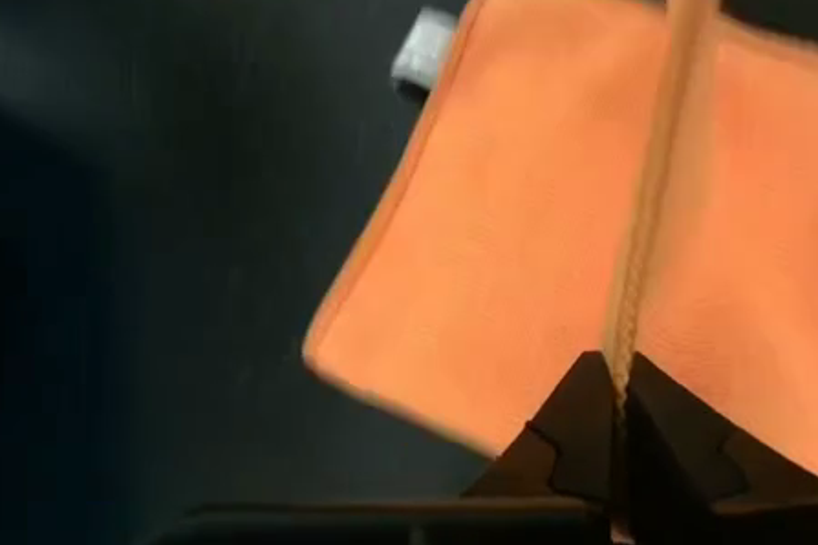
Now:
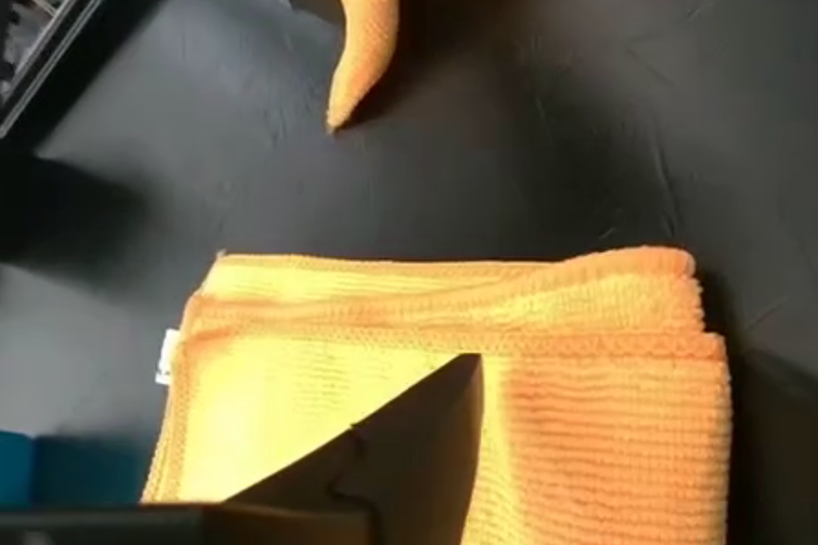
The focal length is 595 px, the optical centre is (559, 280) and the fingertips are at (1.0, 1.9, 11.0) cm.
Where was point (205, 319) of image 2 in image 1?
[493, 23]
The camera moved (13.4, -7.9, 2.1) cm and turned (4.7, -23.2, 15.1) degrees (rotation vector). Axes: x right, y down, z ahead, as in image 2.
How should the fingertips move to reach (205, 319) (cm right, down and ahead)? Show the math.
Same point in image 1: (493, 23)
Lens distortion: small
Corrected for the turn = (493, 23) rotated by (-4.7, 23.2, -15.1) degrees = (676, 69)
Shift in x = 676 - 205 = 471 px
Pixels from centre = 676 - 559 = 117 px
Depth = (focal length * move right - pixels from centre * move ahead) / shift = (595 * 13.4 - 117 * 2.1) / 471 = (7973 - 245.7) / 471 = 7727.3 / 471 = 16.4 cm
Right of the camera = (x - centre x) * depth / focal length = (205 - 559) * 16.4 / 595 = -9.8 cm
Down from the camera = (y - centre y) * depth / focal length = (319 - 280) * 16.4 / 595 = 1.1 cm
From the fingertips = (right, down, depth) - fingertips = (-9.8, 1.1, 16.4) - (1.0, 1.9, 11.0) = (-10.8, -0.8, 5.4) cm
Between the fingers? no
